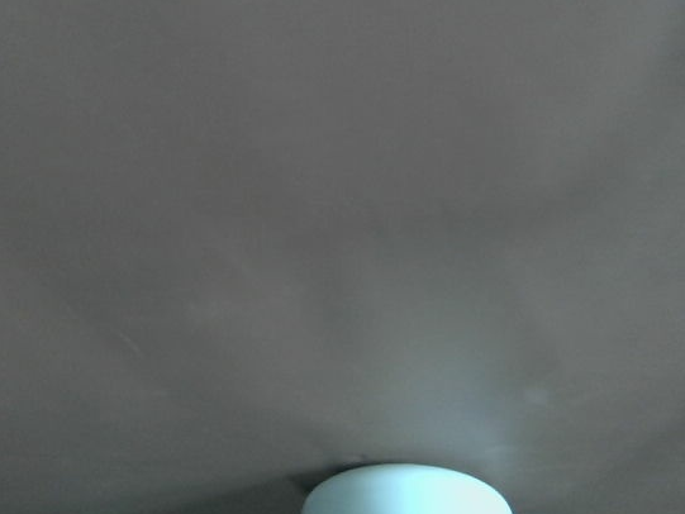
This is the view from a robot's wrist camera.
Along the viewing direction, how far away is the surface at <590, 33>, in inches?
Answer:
2.8 in
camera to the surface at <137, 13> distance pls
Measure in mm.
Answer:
71 mm
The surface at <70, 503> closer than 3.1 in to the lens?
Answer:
no
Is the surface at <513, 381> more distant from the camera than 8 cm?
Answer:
yes
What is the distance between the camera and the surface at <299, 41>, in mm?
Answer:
73 mm
